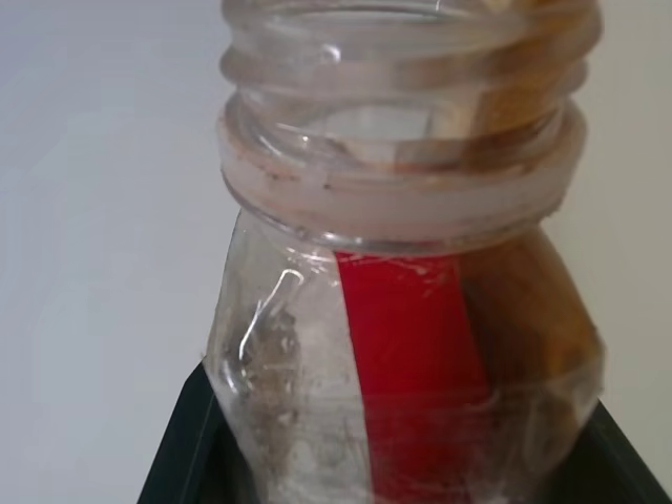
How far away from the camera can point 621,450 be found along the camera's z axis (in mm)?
65

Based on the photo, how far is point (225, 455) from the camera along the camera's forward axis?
2.48 inches

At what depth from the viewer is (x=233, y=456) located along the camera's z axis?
6.4 centimetres

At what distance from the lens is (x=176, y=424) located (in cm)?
6.5
